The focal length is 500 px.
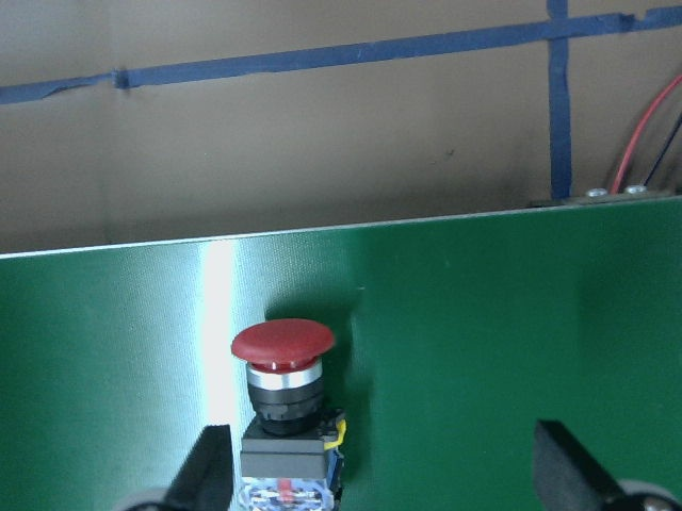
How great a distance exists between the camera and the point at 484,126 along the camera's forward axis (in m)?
0.26

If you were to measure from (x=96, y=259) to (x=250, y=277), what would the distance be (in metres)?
0.07

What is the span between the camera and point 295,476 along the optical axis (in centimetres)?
18.4

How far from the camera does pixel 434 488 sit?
8.10 inches

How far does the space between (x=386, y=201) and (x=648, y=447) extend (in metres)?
0.16

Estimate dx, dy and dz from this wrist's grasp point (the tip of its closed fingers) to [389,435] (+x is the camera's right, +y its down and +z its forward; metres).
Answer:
(0.008, 0.018, 0.047)

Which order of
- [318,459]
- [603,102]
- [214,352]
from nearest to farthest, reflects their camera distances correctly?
1. [318,459]
2. [214,352]
3. [603,102]

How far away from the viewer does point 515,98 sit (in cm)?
25.5

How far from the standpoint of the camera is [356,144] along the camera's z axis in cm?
26.8

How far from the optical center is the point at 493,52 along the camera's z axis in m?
0.26

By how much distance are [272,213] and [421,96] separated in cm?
10.2

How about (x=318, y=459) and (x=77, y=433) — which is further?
(x=77, y=433)

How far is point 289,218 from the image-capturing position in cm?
27.7

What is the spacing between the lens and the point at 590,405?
195 mm

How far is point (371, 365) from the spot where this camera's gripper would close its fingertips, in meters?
0.05

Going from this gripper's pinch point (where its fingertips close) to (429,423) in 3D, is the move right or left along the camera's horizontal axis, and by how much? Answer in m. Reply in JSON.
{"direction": "right", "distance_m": 0.024}

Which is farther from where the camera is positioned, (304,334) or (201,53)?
(201,53)

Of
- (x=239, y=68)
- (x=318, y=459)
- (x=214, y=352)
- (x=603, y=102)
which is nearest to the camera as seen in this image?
(x=318, y=459)

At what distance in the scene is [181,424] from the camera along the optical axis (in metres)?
0.22

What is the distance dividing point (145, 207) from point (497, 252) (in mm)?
200

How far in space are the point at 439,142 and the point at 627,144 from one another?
9.3 cm

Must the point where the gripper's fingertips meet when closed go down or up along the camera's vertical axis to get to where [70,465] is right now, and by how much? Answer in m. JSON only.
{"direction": "down", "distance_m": 0.040}

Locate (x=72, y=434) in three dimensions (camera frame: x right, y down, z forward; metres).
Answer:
(-0.125, 0.083, 0.228)

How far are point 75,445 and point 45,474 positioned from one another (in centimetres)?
2.2

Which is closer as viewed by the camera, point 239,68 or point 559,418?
point 559,418

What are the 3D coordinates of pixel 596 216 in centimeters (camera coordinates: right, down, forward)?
(9.6, -1.5, 18.8)

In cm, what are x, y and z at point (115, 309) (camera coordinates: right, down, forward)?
(-10.1, 2.4, 22.0)
